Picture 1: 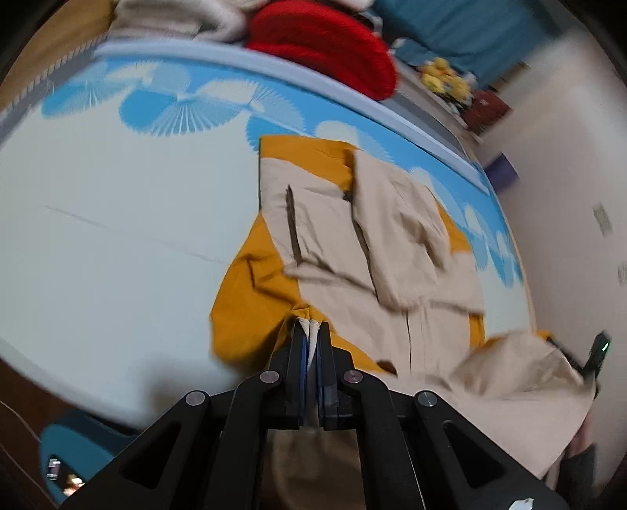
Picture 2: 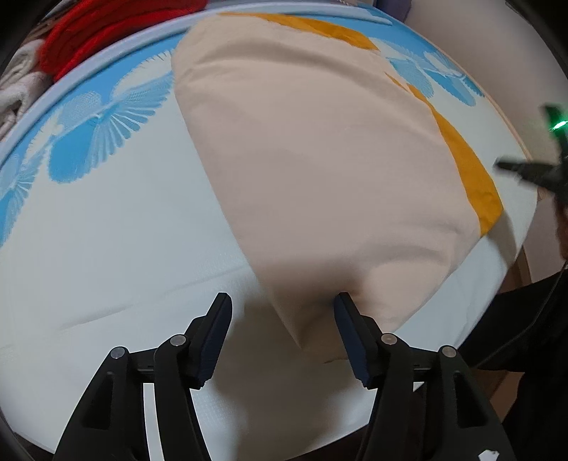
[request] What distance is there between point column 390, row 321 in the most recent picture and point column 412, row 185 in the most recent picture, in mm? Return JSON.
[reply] {"result_mm": 98}
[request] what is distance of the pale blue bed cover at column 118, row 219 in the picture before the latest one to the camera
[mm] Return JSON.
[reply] {"result_mm": 243}
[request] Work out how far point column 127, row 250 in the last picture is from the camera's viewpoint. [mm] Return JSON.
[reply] {"result_mm": 179}
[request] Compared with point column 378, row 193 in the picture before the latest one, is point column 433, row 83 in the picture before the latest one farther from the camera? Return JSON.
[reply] {"result": true}
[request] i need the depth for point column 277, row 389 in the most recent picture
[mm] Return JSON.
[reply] {"result_mm": 159}
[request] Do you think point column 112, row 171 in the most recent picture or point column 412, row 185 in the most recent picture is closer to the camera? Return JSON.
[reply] {"result": "point column 412, row 185 in the most recent picture"}
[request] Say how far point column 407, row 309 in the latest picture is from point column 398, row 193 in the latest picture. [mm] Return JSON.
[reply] {"result_mm": 80}
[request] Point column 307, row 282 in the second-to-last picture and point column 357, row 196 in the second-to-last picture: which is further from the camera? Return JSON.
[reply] {"result": "point column 357, row 196 in the second-to-last picture"}
